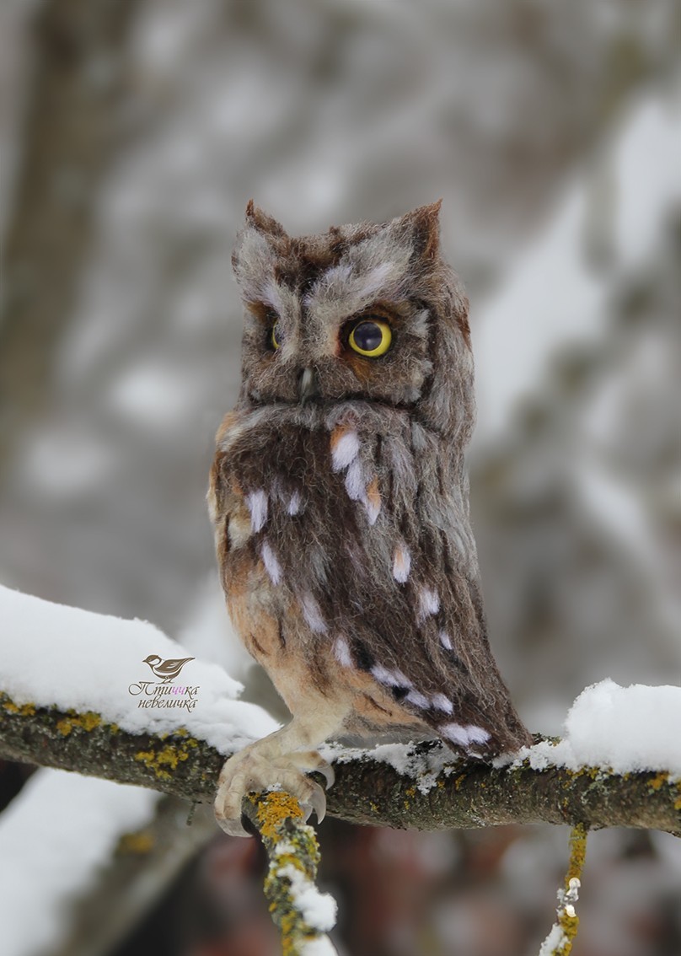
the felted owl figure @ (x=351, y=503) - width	78 mm
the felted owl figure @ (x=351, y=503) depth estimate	444 mm
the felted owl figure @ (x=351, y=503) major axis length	180 mm
